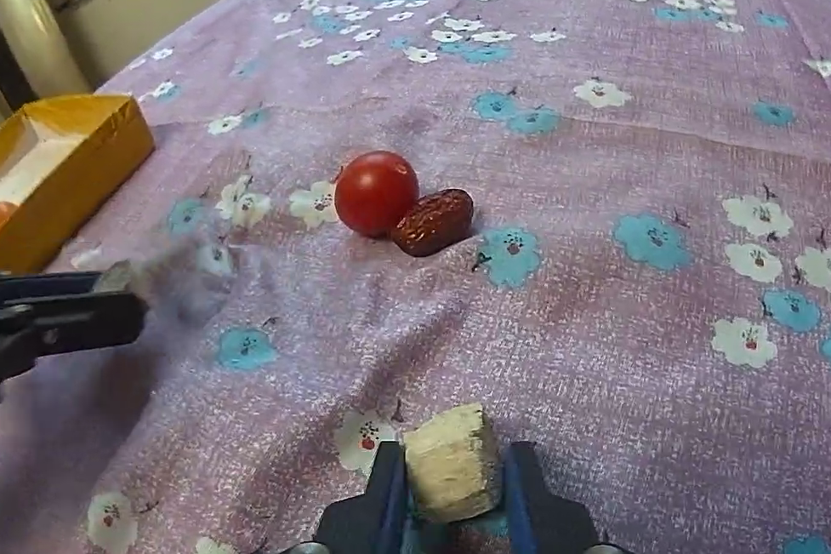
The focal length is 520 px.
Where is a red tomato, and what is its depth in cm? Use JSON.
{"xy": [375, 190], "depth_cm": 17.0}
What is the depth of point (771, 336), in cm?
13.5
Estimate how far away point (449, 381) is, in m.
0.15
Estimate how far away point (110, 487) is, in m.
0.13
